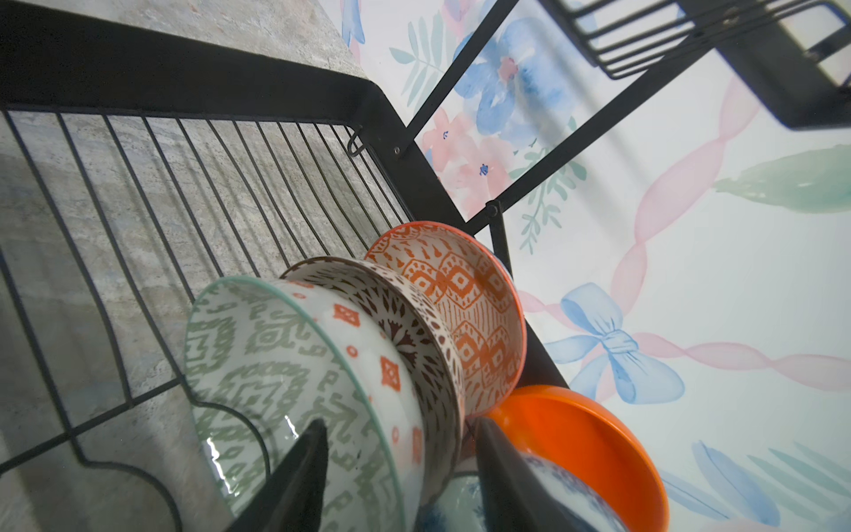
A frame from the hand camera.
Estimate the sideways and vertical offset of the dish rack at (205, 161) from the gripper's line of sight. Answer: 5.6 in to the left, 2.1 in up
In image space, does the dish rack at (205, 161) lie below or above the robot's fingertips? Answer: above
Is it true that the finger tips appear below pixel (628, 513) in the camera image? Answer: no
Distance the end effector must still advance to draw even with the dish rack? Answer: 6.6 in
